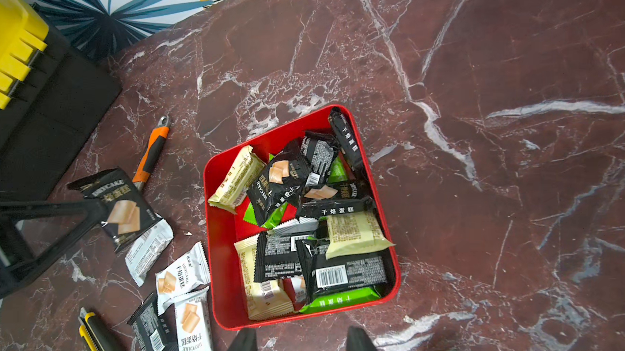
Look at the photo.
Which half of the picture (right or left) would you mask so that the black packet at (155, 335) disappears?

Left

A stop to keep the black packet at (155, 335) from being shoved away by the gripper should go on which side of the black packet at (155, 335), right or left, in the camera's view?

Left

